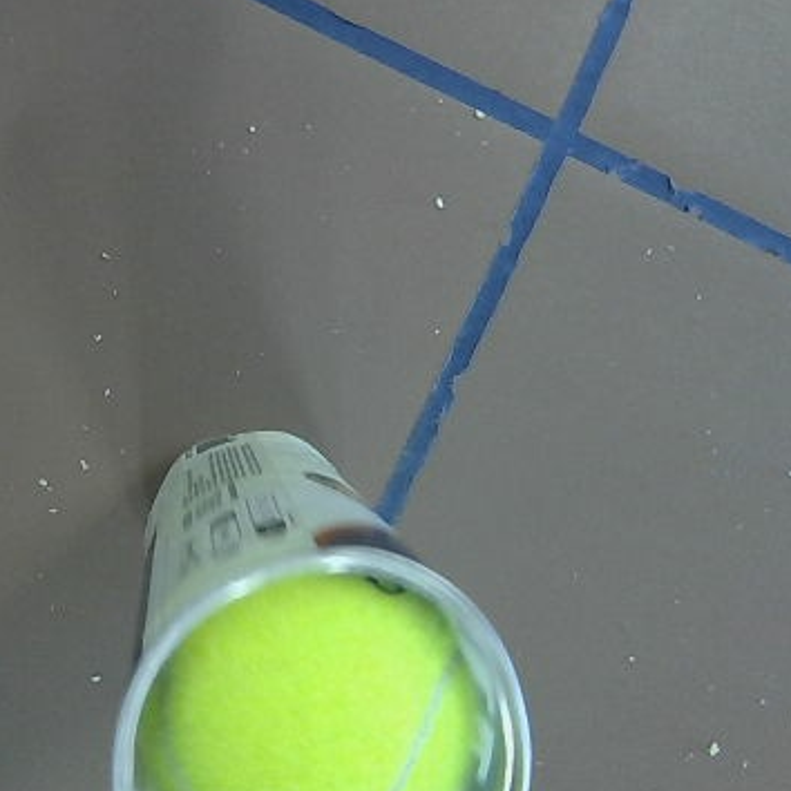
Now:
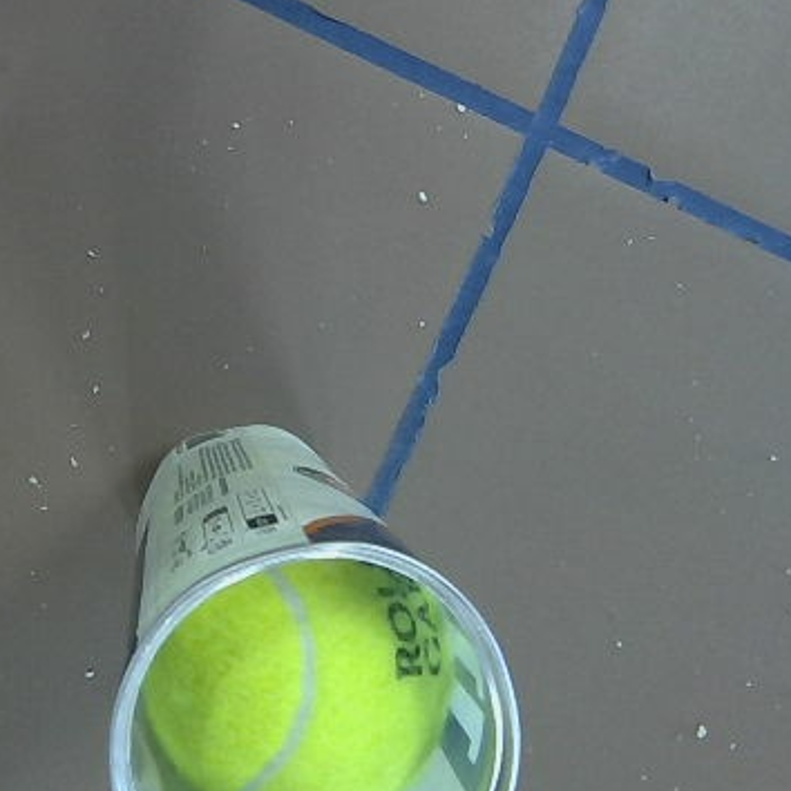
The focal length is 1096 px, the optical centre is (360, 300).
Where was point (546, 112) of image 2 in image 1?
[566, 120]
